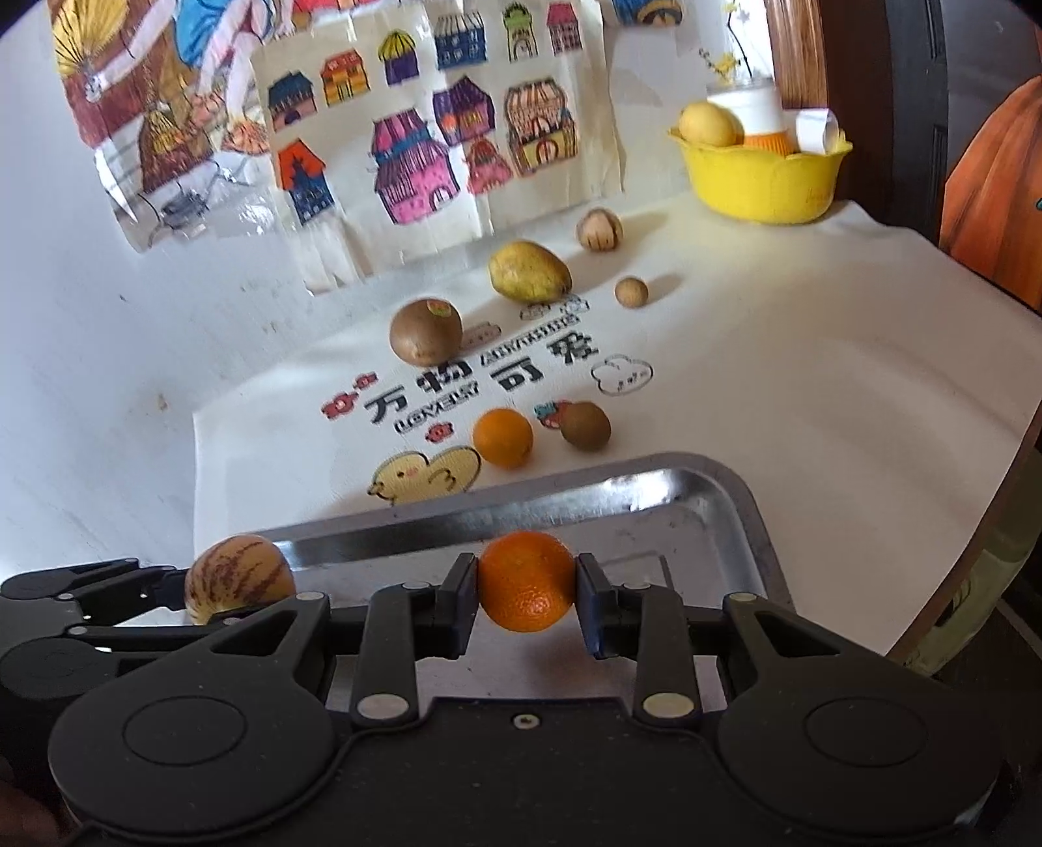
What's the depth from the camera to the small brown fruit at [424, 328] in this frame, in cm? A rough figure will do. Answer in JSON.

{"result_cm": 34}

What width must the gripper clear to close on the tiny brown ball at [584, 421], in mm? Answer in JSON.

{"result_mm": 31}

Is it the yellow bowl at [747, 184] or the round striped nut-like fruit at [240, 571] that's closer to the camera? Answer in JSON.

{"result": "round striped nut-like fruit"}

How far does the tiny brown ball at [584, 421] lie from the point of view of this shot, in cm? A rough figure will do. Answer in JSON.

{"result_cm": 27}

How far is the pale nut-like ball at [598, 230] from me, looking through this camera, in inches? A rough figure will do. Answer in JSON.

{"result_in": 17}

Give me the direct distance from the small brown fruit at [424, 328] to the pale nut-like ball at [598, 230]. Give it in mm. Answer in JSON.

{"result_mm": 217}

